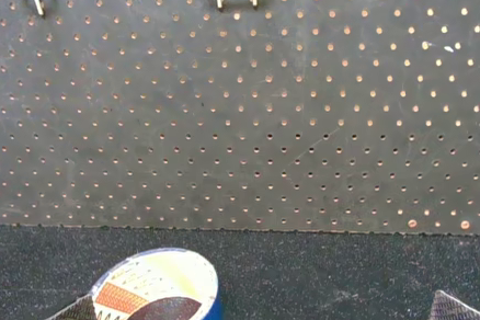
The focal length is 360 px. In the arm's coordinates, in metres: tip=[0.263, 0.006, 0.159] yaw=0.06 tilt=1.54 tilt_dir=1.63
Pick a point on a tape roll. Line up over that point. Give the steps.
Tape roll: pixel (157, 310)
Spot straight below the gripper: below the picture
Offset right in the picture ≈ -0.093 m
Offset up in the picture ≈ 0.129 m
Picture right, in the arm's axes = (cos(yaw), sin(yaw)) = (cos(0.06), sin(0.06)) = (0.998, 0.060)
Picture up, in the arm's axes = (-sin(yaw), cos(yaw)) = (-0.060, 0.998)
Move = offset right × picture right + offset up × picture up = -0.093 × (0.998, 0.060) + 0.129 × (-0.060, 0.998) = (-0.101, 0.123) m
Goal = tip + move = (0.263, 0.006) + (-0.101, 0.123) = (0.162, 0.129) m
Distance to move = √((-0.101)² + 0.123²) = 0.159 m
Lined up already (within 0.02 m)? 0.159 ≥ 0.02, so no
